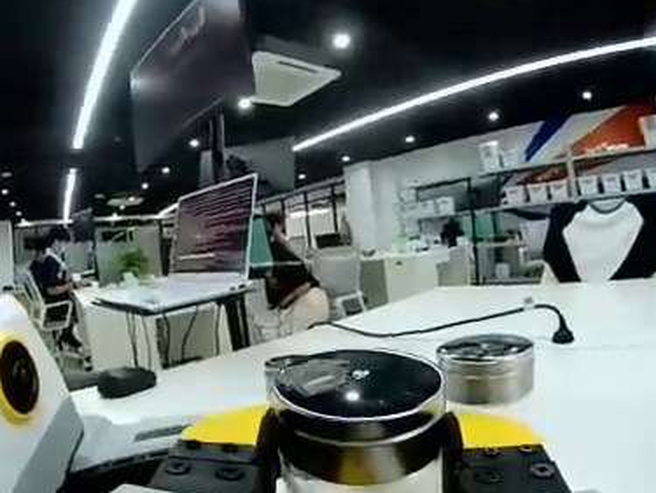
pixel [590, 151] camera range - 3854 mm
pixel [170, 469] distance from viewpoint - 72 mm
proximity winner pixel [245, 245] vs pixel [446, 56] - Pixel [245, 245]
